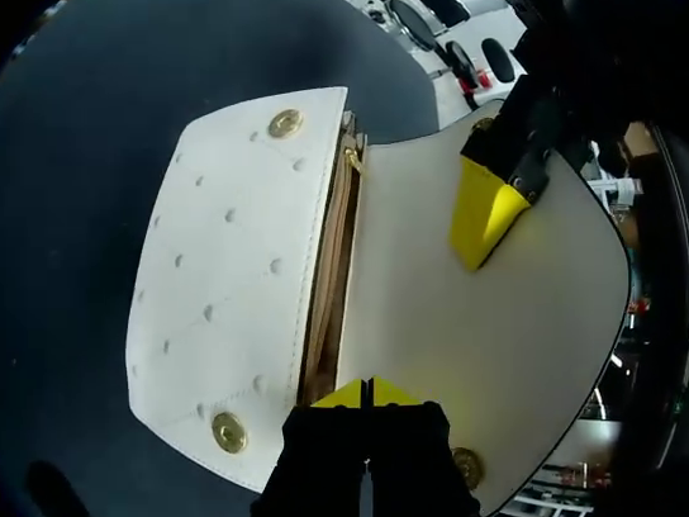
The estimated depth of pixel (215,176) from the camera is thirteen centimetres.
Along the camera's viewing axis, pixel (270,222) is eleven centimetres out.
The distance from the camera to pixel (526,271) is eight centimetres.
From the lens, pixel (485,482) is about six centimetres away.
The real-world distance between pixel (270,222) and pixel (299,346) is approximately five centimetres.
